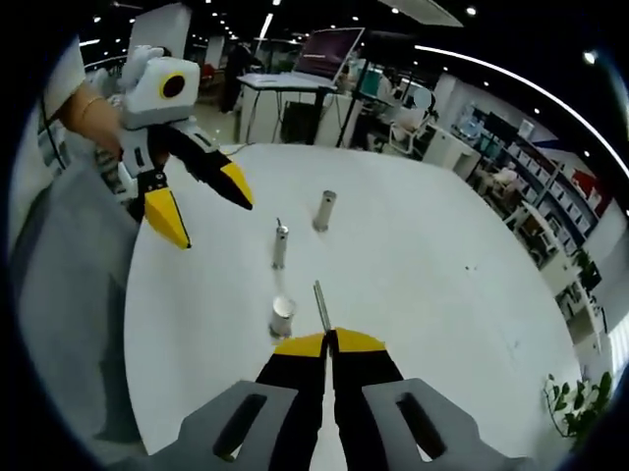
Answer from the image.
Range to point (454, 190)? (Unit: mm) 682 millimetres
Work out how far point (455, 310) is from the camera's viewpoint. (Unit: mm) 283 millimetres
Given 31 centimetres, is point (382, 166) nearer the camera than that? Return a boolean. false
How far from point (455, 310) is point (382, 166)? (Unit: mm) 469 millimetres
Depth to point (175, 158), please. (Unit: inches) 14.7 inches
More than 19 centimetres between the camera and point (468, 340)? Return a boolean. true
